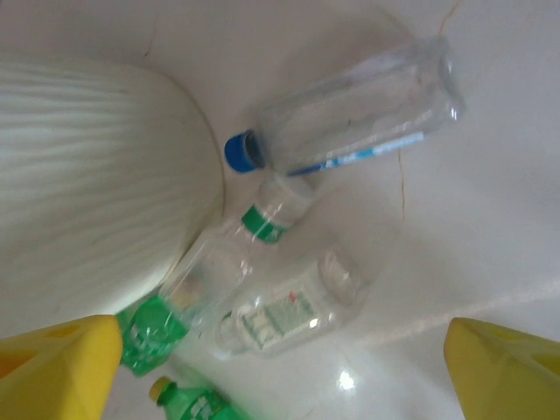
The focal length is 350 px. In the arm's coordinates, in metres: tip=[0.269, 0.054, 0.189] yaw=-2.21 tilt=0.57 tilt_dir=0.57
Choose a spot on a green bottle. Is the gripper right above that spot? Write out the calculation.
Green bottle: pixel (181, 402)
Going straight down, the gripper lands at: (411, 199)
Offset right in the picture ≈ -0.217 m
Offset up in the picture ≈ -0.260 m
Picture right, in the arm's axes = (cos(yaw), sin(yaw)) = (cos(-2.21), sin(-2.21)) = (-0.597, -0.803)
Picture up, in the arm's axes = (-sin(yaw), cos(yaw)) = (0.803, -0.597)
Move = offset right * picture right + offset up * picture up = -0.217 * (-0.597, -0.803) + (-0.260) * (0.803, -0.597) = (-0.079, 0.329) m
Goal = tip + move = (0.269, 0.054) + (-0.079, 0.329) = (0.190, 0.383) m
Length of the move = sqrt((-0.079)^2 + 0.329^2) = 0.338 m
Lined up (within 0.02 m)? 0.338 >= 0.02, so no
